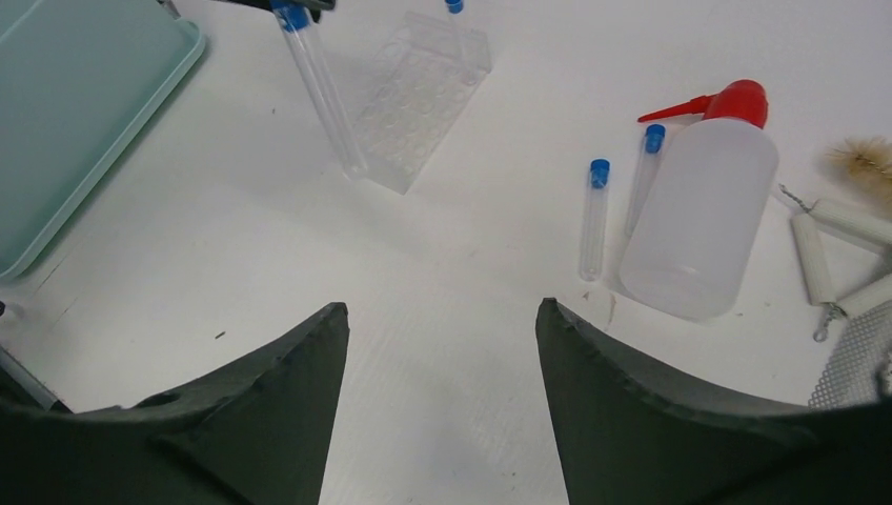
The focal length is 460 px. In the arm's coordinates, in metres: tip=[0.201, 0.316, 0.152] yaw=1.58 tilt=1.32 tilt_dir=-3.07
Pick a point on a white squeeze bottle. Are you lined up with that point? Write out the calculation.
White squeeze bottle: pixel (686, 258)
Spot straight below the gripper: (494, 380)
Error right in the picture ~ 0.105 m
Error up in the picture ~ 0.049 m
Picture right, in the arm's axes = (cos(yaw), sin(yaw)) = (cos(1.58), sin(1.58)) = (-0.009, 1.000)
Picture up, in the arm's axes = (-sin(yaw), cos(yaw)) = (-1.000, -0.009)
Move = error right * picture right + error up * picture up = 0.105 * (-0.009, 1.000) + 0.049 * (-1.000, -0.009) = (-0.050, 0.105) m
New position = tip + move = (0.201, 0.316) + (-0.050, 0.105) = (0.151, 0.421) m
Distance to move = sqrt((-0.050)**2 + 0.105**2) = 0.116 m
Lined up (within 0.02 m)? 0.116 >= 0.02, so no
